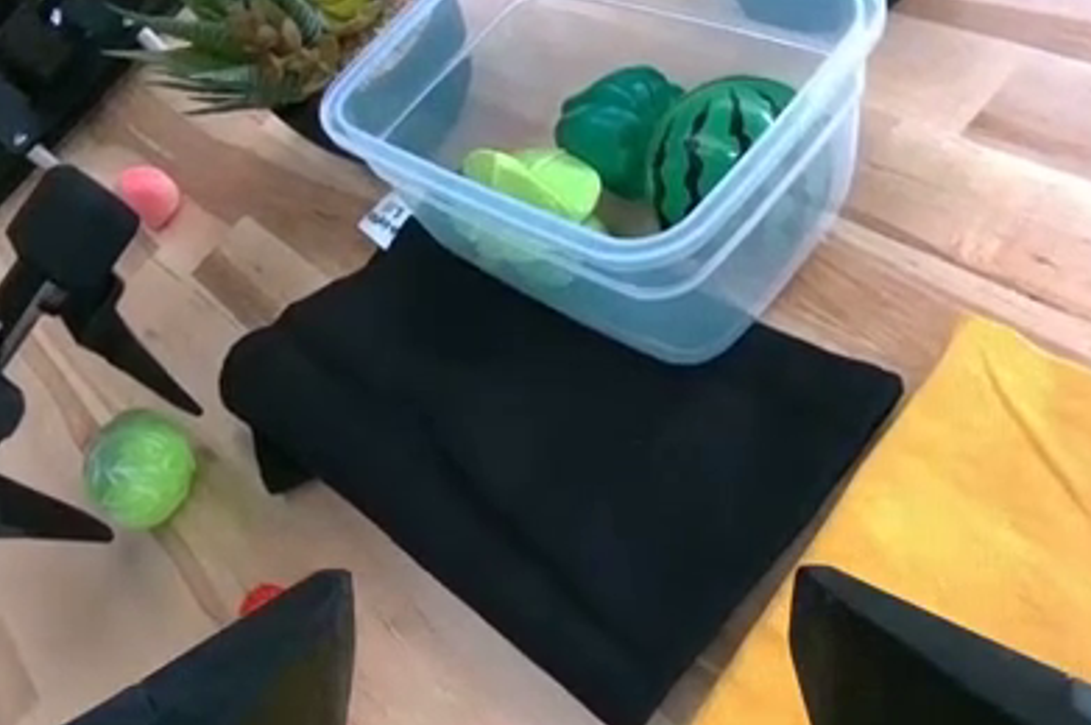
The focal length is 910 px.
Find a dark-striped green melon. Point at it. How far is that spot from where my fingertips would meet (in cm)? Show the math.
Where the fingertips would meet: at (586, 604), depth ≈ 10.9 cm
Dark-striped green melon: at (718, 118), depth ≈ 29.2 cm
Ahead = object depth - fingertip depth = 29.2 - 10.9 = 18.3 cm
Right of the fingertips ≈ 6.1 cm
Down from the fingertips ≈ -12.6 cm
Distance = √(ahead² + right² + down²) = √(18.3² + 6.1² + (-12.6)²) = 23.0 cm
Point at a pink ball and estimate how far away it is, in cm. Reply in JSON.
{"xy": [160, 196], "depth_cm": 50.8}
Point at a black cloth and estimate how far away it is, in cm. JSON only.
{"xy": [595, 481], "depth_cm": 31.2}
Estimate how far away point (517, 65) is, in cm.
38.2
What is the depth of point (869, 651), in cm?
8.7
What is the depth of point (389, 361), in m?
0.365
